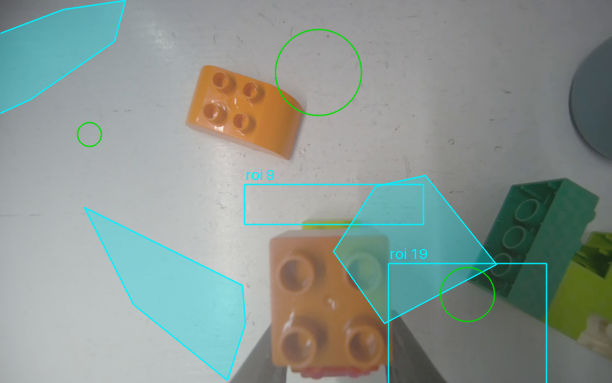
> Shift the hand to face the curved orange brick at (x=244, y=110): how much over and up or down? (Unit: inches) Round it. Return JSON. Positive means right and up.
{"right_in": -2, "up_in": 3}
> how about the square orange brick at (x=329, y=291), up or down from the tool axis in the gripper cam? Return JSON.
{"value": "up"}
